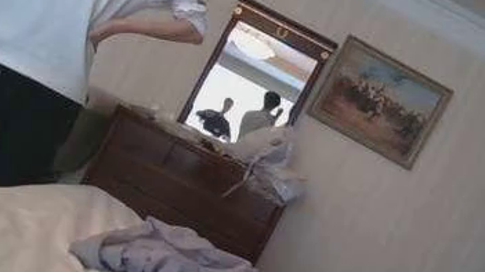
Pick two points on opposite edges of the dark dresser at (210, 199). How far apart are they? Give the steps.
Actual size ≈ 111.6 cm
Opposite edges: (102, 146), (272, 229)
Size in pixels = √((272 - 102)² + (229 - 146)²) = 189 px
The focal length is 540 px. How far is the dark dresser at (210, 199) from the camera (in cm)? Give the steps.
Distance = focal length × actual size / size in pixels = 540 × 111.6 / 189 = 318.9 cm
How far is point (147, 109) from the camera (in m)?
3.291
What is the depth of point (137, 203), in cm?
318.9
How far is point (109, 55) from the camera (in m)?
3.645
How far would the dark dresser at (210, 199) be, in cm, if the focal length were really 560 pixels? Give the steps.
Distance = focal length × actual size / size in pixels = 560 × 111.6 / 189 = 330.7 cm
